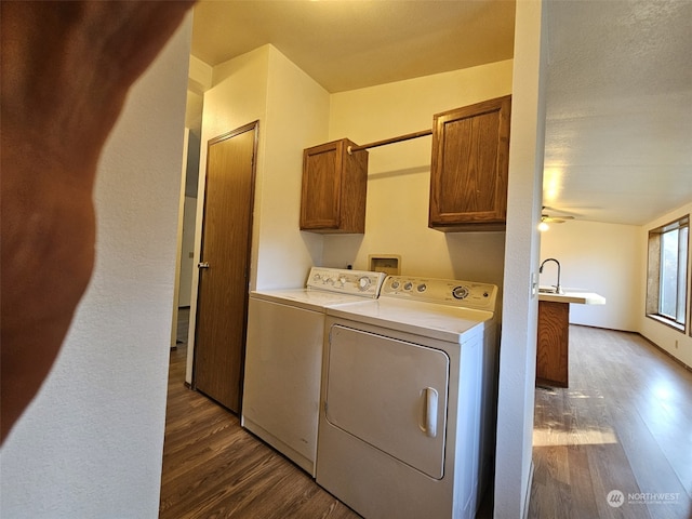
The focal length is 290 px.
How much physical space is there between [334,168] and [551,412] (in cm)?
262

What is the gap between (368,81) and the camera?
7.46 ft

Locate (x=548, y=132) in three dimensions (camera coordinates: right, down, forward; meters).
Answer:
(1.77, -1.11, 2.53)

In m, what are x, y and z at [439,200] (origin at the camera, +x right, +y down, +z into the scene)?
(0.52, -0.33, 1.60)

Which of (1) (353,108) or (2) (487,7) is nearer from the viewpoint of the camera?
(2) (487,7)

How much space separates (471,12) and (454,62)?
12.9 inches

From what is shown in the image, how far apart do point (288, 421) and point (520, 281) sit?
139 centimetres

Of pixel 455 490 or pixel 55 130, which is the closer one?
pixel 55 130

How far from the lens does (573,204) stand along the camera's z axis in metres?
4.87

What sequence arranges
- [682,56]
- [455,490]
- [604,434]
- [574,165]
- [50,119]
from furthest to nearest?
[574,165]
[604,434]
[682,56]
[455,490]
[50,119]

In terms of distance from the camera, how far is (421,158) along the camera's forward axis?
6.65ft

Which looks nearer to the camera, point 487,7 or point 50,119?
point 50,119

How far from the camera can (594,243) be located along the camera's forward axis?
6.11 metres

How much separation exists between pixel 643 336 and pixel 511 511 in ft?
21.1

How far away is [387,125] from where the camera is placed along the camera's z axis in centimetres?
222

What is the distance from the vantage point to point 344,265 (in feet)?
7.75

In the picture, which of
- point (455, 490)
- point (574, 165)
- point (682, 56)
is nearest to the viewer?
point (455, 490)

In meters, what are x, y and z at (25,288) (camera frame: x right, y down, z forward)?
(-0.31, 0.03, 0.28)

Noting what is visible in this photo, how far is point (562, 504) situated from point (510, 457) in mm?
612

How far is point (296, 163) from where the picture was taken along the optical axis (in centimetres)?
225

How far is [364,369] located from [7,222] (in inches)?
47.6

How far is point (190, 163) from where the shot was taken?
434cm

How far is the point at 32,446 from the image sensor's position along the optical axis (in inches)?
15.9
